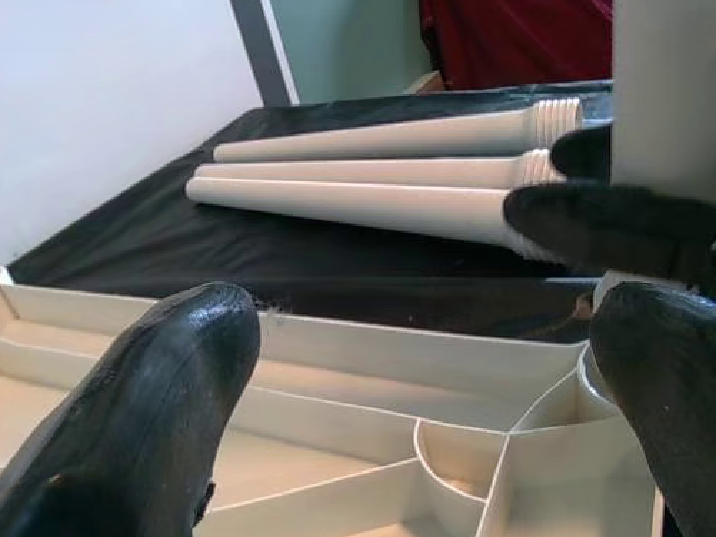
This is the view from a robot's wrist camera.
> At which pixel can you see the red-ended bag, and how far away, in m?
This photo doesn't show any red-ended bag.
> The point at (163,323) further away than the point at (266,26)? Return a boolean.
False
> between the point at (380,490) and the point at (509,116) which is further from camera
That's the point at (509,116).
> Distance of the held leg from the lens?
I'd estimate 0.133 m.
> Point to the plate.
I can't answer that: there isn't a plate in the photo.
